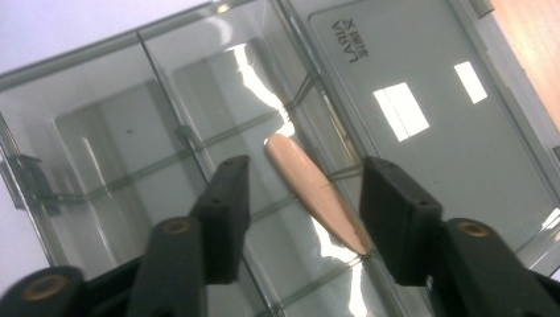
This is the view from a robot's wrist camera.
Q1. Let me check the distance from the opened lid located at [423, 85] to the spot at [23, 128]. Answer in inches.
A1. 8.9 inches

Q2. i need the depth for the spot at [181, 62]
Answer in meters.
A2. 0.161 meters

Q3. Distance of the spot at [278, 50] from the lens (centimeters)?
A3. 16.9 centimeters

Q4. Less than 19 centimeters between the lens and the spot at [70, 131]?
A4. yes

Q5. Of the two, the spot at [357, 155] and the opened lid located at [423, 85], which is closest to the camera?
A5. the spot at [357, 155]

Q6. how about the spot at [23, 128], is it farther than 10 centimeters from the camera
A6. yes

